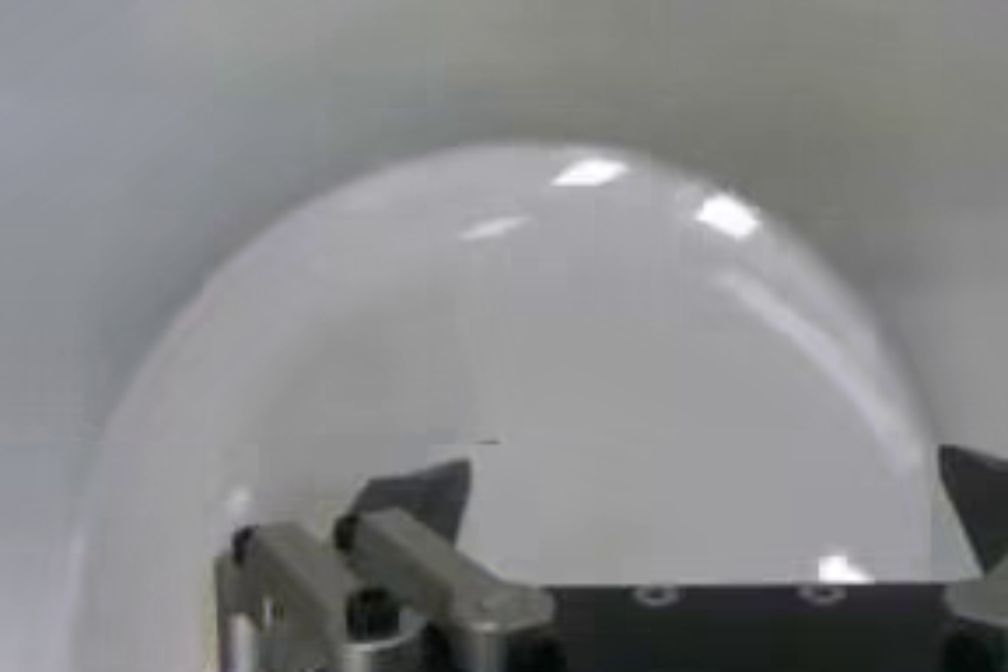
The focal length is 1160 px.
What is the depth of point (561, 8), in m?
0.45
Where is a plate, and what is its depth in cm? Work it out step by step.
Position in the image: (537, 309)
Endpoints: (75, 597), (851, 301)
Apparent span = sqrt((851 - 75)**2 + (597 - 301)**2) = 831 px
Actual span ~ 29.2 cm
Distance = focal length * actual span / apparent span = 1160 * 29.2 / 831 = 40.8 cm
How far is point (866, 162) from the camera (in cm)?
46.7
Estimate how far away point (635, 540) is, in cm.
44.1
